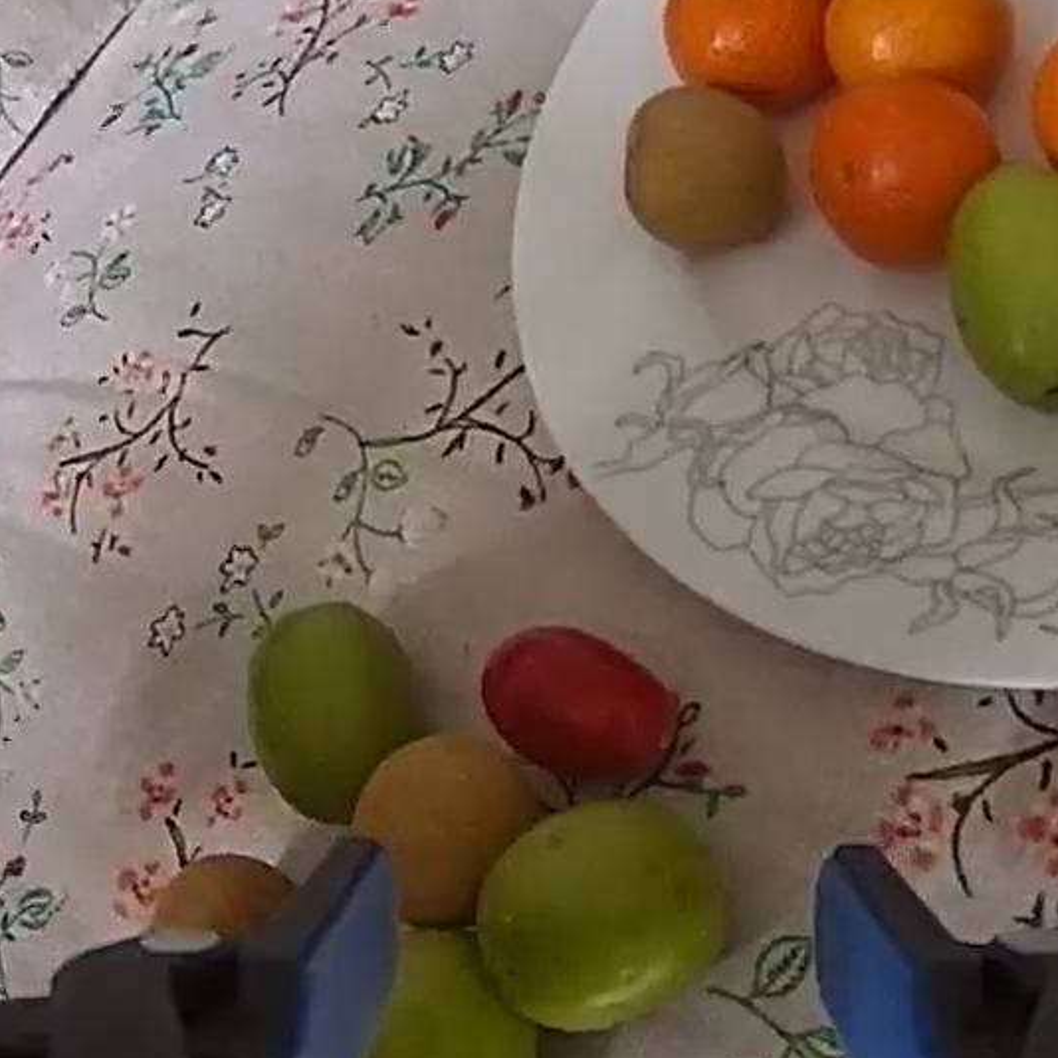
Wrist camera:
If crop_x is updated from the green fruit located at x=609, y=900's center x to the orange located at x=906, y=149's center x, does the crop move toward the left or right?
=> right
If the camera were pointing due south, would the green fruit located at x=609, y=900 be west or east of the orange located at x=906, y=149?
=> east
